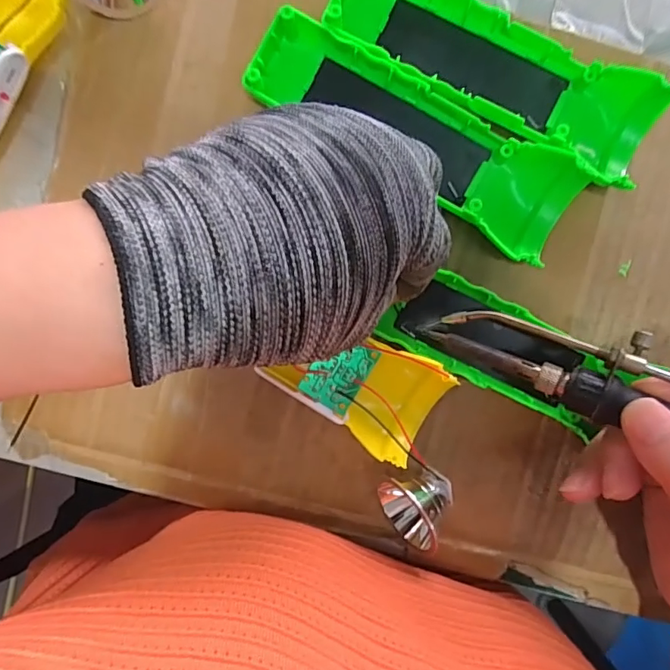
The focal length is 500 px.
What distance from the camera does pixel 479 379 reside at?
24.2cm

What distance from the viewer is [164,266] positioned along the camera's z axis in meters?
0.135

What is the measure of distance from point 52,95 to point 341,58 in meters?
0.142

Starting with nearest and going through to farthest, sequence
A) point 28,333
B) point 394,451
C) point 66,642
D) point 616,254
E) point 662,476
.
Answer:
point 28,333 → point 66,642 → point 662,476 → point 394,451 → point 616,254

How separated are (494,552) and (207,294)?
8.68 inches

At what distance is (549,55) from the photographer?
237 millimetres

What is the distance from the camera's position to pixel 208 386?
10.04 inches

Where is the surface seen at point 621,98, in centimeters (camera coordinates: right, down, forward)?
(13.7, -11.3, 23.8)

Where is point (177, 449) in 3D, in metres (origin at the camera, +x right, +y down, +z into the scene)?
(-0.082, 0.060, 0.258)

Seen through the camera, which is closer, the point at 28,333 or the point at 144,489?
the point at 28,333

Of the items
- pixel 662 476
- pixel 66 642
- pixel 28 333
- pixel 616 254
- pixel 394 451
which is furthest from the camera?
pixel 616 254

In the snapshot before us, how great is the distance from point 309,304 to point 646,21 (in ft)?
0.838

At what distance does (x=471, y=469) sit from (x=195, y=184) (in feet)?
0.657

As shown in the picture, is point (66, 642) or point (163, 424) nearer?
point (66, 642)

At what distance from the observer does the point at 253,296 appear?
140mm

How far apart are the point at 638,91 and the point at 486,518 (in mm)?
225

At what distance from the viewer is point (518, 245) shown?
25.0 centimetres

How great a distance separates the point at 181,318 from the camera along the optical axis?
13.7 cm

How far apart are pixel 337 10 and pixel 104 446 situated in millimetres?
240

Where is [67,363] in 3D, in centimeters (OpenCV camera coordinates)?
(-7.4, 0.8, 13.7)

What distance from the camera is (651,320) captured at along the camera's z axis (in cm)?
26.0

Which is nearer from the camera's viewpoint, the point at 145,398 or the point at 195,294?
the point at 195,294

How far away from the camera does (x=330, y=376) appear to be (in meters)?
0.231
